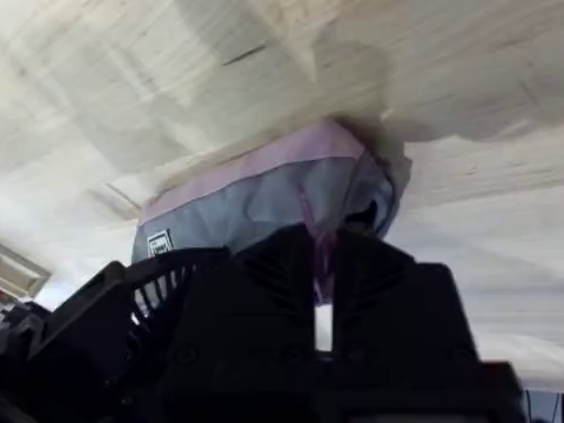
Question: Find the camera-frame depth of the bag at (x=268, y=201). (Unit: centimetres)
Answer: 23.8 cm

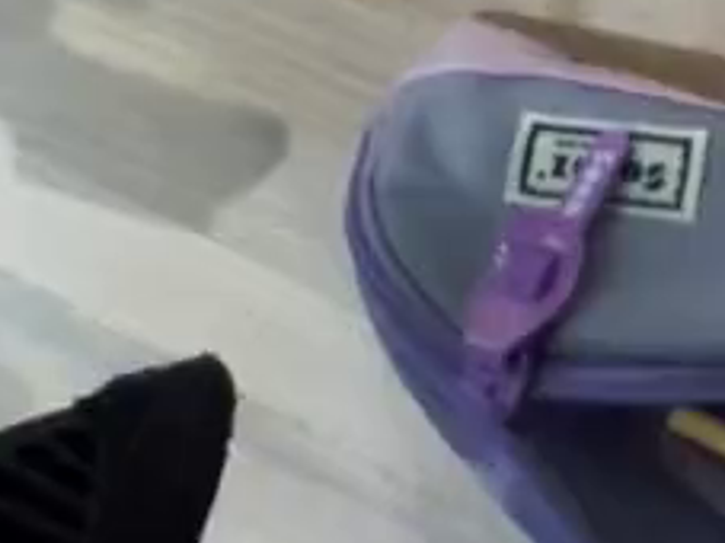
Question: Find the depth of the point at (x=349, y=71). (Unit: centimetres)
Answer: 31.2 cm

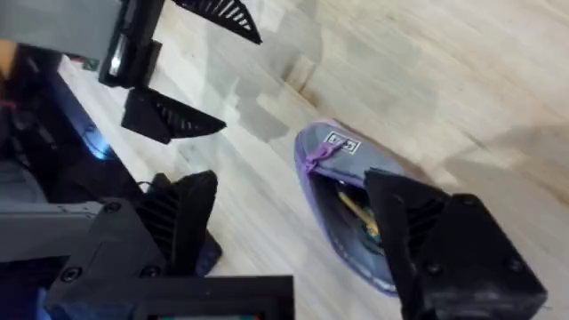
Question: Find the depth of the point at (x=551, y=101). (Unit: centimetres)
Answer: 32.0 cm

